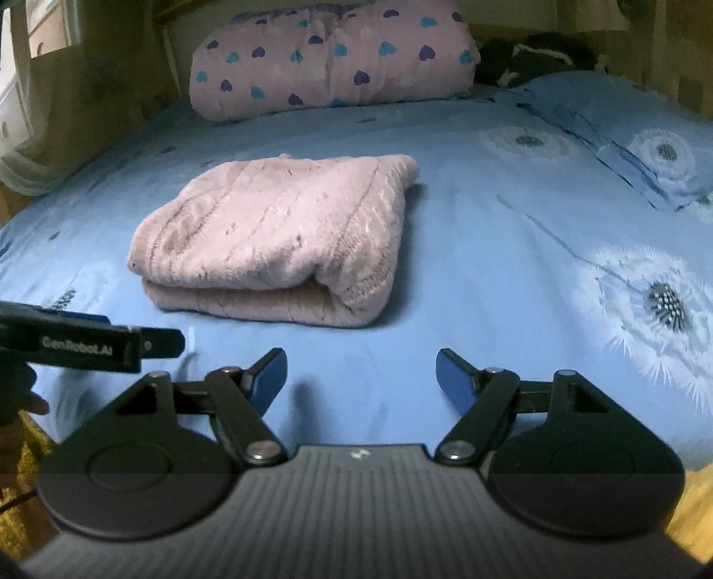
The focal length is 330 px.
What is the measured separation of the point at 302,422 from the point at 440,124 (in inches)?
23.89

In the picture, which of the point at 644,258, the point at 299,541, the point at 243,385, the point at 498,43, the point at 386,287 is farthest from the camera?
the point at 498,43

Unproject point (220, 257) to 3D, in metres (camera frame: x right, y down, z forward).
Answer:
(-0.092, -0.013, 0.202)

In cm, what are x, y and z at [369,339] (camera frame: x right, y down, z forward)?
(0.5, 3.8, 20.3)

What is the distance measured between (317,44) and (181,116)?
1.021 metres

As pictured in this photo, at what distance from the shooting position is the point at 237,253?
19.8cm

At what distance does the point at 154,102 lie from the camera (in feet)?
4.073

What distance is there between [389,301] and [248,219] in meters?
0.123

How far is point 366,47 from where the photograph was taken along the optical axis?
71.2 centimetres

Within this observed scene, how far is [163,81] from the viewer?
4.132 feet

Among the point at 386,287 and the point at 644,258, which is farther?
the point at 644,258

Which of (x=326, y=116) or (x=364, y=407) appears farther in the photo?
(x=326, y=116)

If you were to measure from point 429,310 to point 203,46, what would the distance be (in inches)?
43.33

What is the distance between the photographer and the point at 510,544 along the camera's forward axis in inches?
1.26

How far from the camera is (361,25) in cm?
70.3

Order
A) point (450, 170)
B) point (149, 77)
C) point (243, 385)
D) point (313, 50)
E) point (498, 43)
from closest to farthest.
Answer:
point (243, 385)
point (450, 170)
point (313, 50)
point (498, 43)
point (149, 77)

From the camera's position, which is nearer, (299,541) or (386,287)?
(299,541)

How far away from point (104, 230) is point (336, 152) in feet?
1.378

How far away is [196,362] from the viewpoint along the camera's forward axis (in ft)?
0.661

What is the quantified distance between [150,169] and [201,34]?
1.133m

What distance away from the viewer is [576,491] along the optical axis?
0.125 feet

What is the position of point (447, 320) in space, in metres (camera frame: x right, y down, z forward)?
(0.054, 0.027, 0.205)

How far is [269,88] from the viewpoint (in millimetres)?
810
